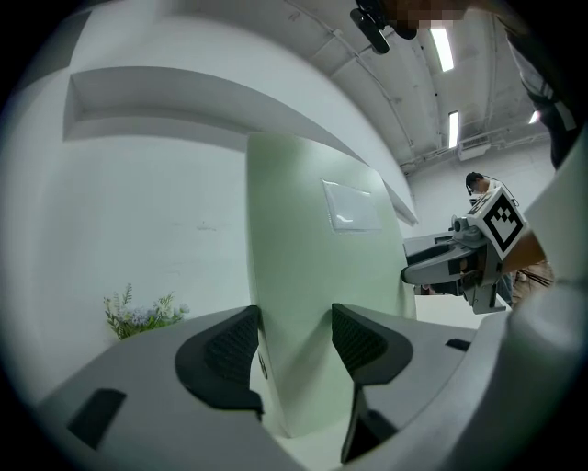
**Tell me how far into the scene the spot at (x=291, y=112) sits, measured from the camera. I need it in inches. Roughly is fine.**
17

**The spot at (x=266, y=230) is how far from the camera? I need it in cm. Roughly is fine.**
10

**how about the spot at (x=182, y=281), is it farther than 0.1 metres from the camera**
Yes.

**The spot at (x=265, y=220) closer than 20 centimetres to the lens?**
Yes.

